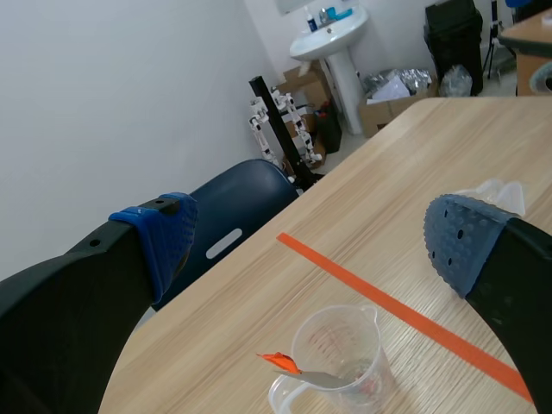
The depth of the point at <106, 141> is 117 cm.
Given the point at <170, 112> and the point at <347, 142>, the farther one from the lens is the point at <347, 142>.
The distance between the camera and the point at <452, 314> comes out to 40 cm.
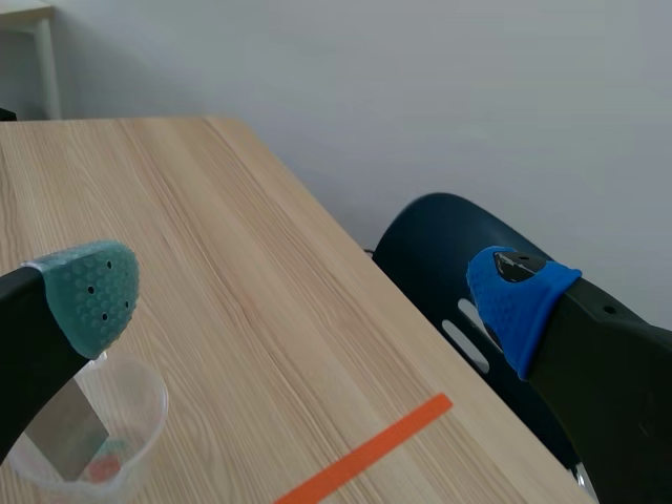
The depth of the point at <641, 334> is 7 cm.
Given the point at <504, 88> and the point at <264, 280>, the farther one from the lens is the point at <504, 88>.
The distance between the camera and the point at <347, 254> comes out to 61 cm.
